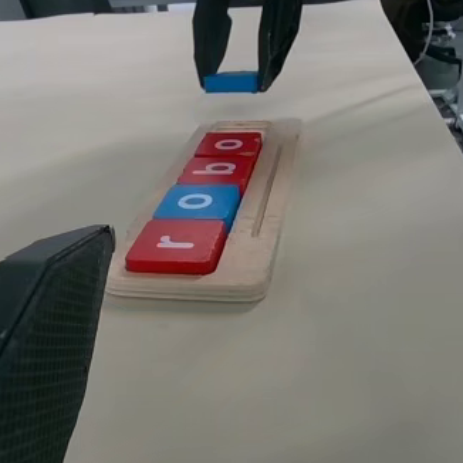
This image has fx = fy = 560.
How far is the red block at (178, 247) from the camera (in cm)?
19.5
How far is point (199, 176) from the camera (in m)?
0.24
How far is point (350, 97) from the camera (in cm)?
35.3
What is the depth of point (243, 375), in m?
0.15
